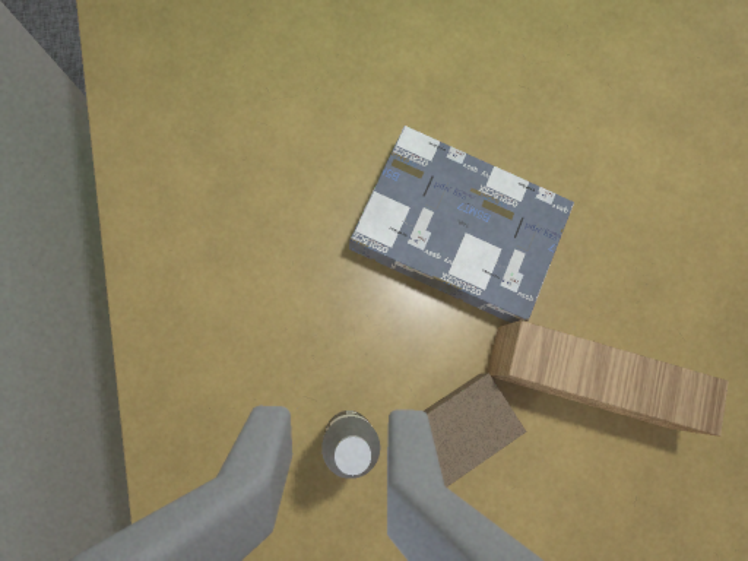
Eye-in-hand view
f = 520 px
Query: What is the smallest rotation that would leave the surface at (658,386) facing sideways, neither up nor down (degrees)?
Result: 90°.
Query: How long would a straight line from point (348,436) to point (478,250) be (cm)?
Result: 26.4 cm.
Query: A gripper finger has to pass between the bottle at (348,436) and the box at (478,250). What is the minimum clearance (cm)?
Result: 16.9 cm.
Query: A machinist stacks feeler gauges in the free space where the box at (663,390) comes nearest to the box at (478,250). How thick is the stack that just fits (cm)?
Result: 0.9 cm.
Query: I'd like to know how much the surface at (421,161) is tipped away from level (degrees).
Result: 0°.
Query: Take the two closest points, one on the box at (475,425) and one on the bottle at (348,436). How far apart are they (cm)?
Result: 2.8 cm.
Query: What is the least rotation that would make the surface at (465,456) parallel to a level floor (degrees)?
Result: 0°.
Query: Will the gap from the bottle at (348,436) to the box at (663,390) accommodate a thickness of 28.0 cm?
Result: Nope.
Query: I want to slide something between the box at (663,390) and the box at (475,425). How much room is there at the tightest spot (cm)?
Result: 0.5 cm.
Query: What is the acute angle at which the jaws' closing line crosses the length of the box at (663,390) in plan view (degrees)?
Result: 14°.
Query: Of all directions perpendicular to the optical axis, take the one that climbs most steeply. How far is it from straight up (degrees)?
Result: 79°.
